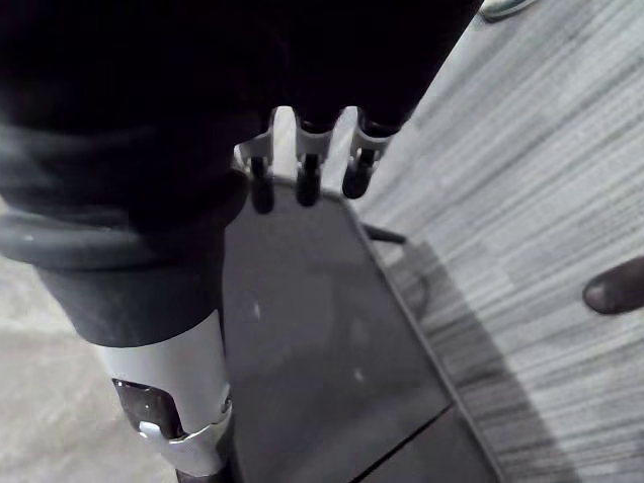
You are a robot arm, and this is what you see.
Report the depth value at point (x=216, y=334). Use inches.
2.9
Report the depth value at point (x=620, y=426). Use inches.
18.3
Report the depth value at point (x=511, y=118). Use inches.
23.5
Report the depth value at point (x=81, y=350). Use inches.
10.7
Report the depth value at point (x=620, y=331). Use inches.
18.9
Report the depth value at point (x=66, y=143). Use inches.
1.5
